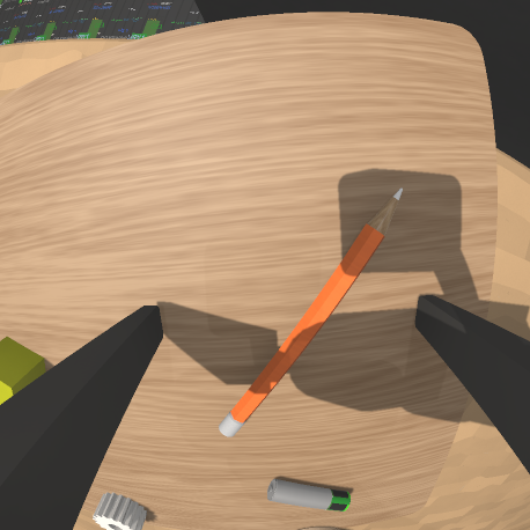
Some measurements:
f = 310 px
Query: Is the block right of the gripper or left of it?
Result: left
Query: Is the gear right of the gripper or left of it?
Result: left
Query: Is the battery right of the gripper or left of it?
Result: right
Query: Is the spot at pixel x=190, y=383 right of the gripper or left of it?
Result: left
